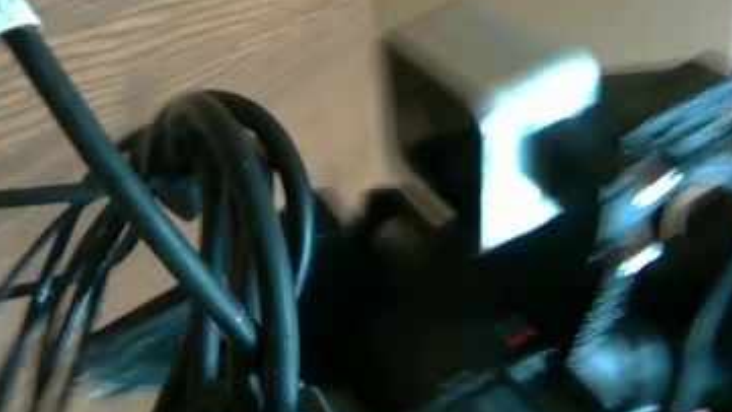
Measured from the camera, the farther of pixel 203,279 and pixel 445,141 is pixel 445,141.
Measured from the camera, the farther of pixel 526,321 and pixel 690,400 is pixel 690,400.
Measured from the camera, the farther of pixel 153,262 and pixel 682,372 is pixel 153,262.
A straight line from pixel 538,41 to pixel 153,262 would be 40.7cm long.
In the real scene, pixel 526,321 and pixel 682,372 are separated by 5.5cm, point to point.
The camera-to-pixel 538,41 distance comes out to 13.6cm.
